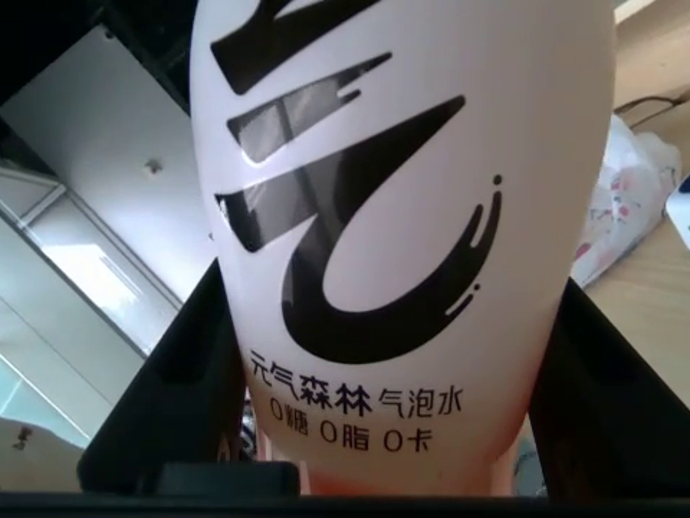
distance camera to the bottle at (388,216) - 6.3 centimetres
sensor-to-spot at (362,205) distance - 6.2 centimetres
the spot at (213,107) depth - 6.6 centimetres
